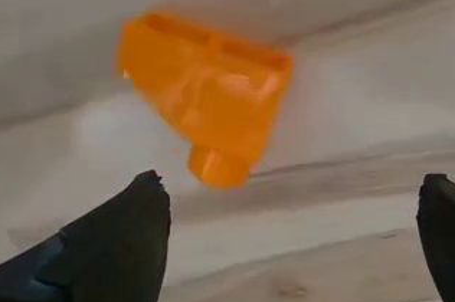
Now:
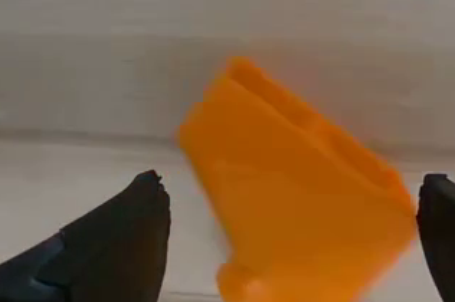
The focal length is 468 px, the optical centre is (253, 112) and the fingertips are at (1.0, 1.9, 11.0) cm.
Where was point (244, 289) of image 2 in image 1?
[206, 162]
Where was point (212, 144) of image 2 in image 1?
[148, 76]
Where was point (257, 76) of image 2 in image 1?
[164, 21]
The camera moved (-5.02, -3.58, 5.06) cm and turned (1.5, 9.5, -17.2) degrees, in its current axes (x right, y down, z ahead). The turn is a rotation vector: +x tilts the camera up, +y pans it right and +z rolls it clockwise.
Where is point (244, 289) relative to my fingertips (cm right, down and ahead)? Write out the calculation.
In image 1: (206, 162)
Lens distortion: small
Without the rotation = (206, 162) rotated by (-1.5, -9.5, 17.2) degrees = (111, 148)
Parallax in y = 148 − 289 = -141 px
Pixels from centre = 148 − 112 = 36 px
Depth = (focal length × move down − pixels from centre × move ahead) ÷ parallax = (468 × (-3.58) − 36 × 5.06) ÷ (-141) = (-1675.44 − 182.16) ÷ (-141) = -1857.6 ÷ (-141) = 13.2 cm
Right of the camera = (x − centre x) × depth ÷ focal length = (244 − 253) × 13.2 ÷ 468 = -0.3 cm
Down from the camera = (y − centre y) × depth ÷ focal length = (289 − 112) × 13.2 ÷ 468 = 5.0 cm
Offset = (right, down, depth) − fingertips = (-0.3, 5.0, 13.2) − (1.0, 1.9, 11.0) = (-1.3, 3.1, 2.2) cm
Would closing now pinch that exact spot? no
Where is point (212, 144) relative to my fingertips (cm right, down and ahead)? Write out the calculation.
In image 1: (148, 76)
Lens distortion: small
Without the rotation = (148, 76) rotated by (-1.5, -9.5, 17.2) degrees = (79, 44)
Parallax in x = 79 − 212 = -133 px
Pixels from centre = 79 − 253 = -174 px
Depth = (focal length × move right − pixels from centre × move ahead) ÷ parallax = (468 × (-5.02) − (-174) × 5.06) ÷ (-133) = (-2349.36 − (-880.44)) ÷ (-133) = -1468.92 ÷ (-133) = 11.0 cm
Right of the camera = (x − centre x) × depth ÷ focal length = (212 − 253) × 11.0 ÷ 468 = -1.0 cm
Down from the camera = (y − centre y) × depth ÷ focal length = (144 − 112) × 11.0 ÷ 468 = 0.8 cm
Offset = (right, down, depth) − fingertips = (-1.0, 0.8, 11.0) − (1.0, 1.9, 11.0) = (-2.0, -1.1, 0.0) cm
Would closing now pinch that exact spot? maybe
